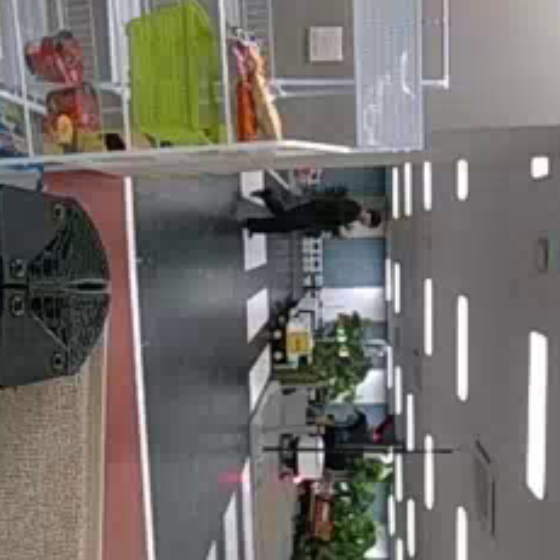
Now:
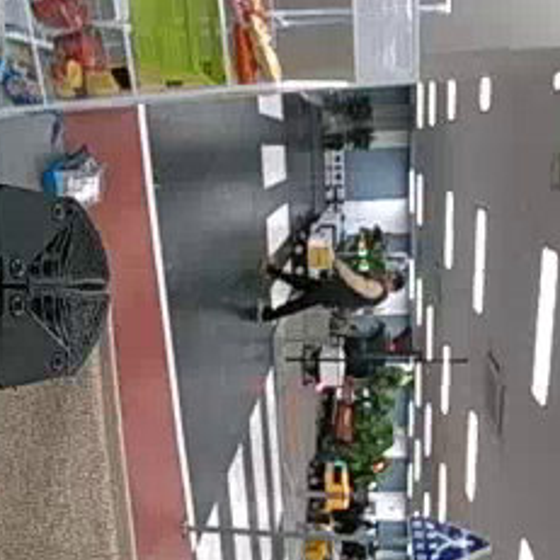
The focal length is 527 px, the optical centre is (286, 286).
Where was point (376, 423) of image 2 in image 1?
[356, 519]
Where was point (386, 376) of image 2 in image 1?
[365, 469]
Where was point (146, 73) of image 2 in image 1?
[141, 133]
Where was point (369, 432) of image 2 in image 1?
[348, 530]
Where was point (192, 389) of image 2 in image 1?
[165, 479]
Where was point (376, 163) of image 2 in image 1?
[353, 251]
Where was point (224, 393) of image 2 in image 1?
[198, 485]
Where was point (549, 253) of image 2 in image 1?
[537, 337]
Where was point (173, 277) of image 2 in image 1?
[151, 354]
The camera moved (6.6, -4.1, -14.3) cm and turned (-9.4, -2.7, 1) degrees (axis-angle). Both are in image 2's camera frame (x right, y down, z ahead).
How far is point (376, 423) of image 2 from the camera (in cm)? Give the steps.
Same point in image 1: (356, 519)
Lens distortion: small
With the camera's turn undone = (356, 519) rotated by (9.4, 2.7, -1) degrees = (380, 422)
Parallax in x = 380 − 376 = 4 px, too small to triangulate
Depth by eye ≈ 1146.7 cm
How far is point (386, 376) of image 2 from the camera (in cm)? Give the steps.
Same point in image 1: (365, 469)
Lens distortion: small
With the camera's turn undone = (365, 469) rotated by (9.4, 2.7, -1) degrees = (389, 376)
Parallax in x = 389 − 386 = 3 px, too small to triangulate
Depth by eye ≈ 1213.9 cm
